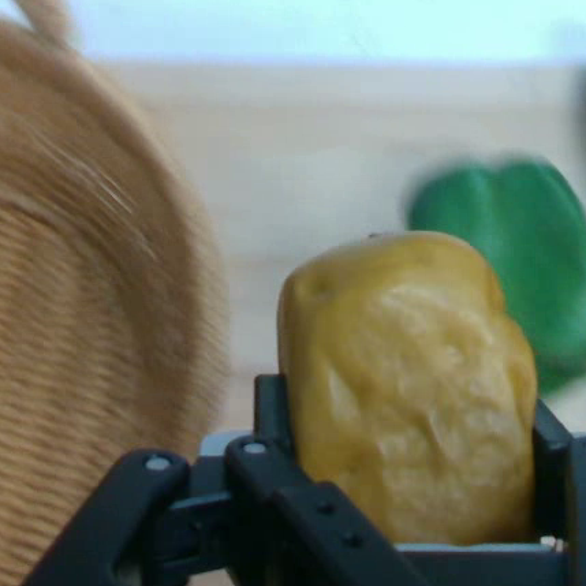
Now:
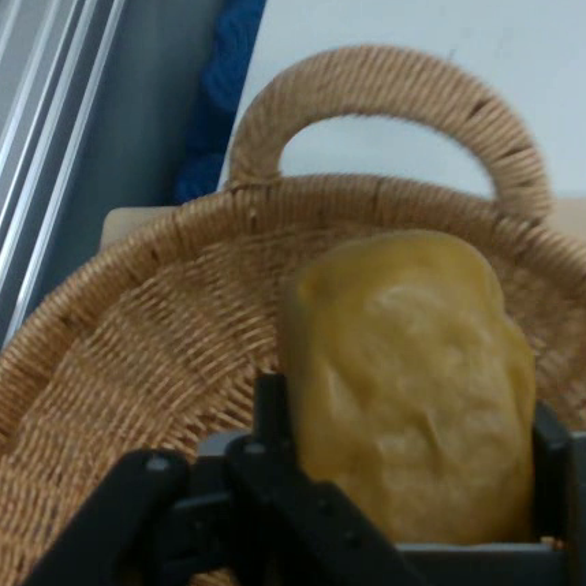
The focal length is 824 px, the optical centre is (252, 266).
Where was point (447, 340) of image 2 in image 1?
moved
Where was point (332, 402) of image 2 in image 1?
moved
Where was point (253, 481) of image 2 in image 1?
on the gripper
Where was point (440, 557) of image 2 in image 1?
on the gripper
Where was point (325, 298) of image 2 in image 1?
moved
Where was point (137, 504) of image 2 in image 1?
on the gripper
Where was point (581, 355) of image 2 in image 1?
[129, 197]
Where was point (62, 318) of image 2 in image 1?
out of view
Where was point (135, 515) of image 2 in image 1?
on the gripper
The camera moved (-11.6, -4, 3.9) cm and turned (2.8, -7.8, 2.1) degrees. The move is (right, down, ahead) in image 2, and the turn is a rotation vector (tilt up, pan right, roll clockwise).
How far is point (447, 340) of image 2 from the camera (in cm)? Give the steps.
Match in image 1: it moved, so can't triangulate
Depth ≈ 14.5 cm
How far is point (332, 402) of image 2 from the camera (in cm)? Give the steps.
Match in image 1: it moved, so can't triangulate
Depth ≈ 14.2 cm
